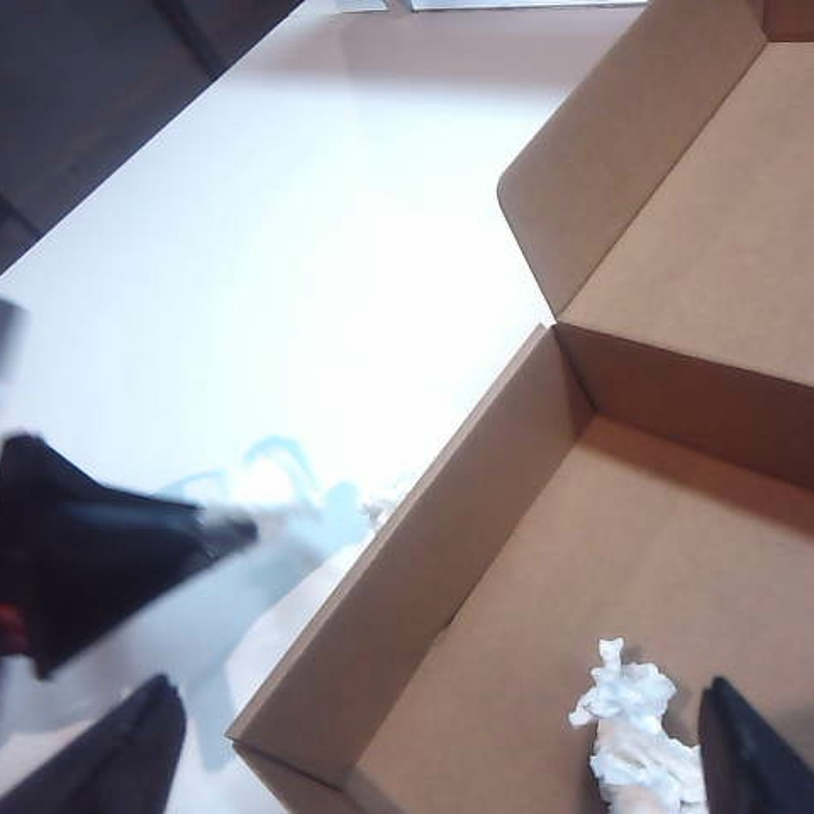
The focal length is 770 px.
Q1. From the tips of the fingers, how far forward along the approach axis is the box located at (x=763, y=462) (mm)? Just the number.
A1. 174

Q2. sideways move needed to align with the box (mm)?
A2. right 98

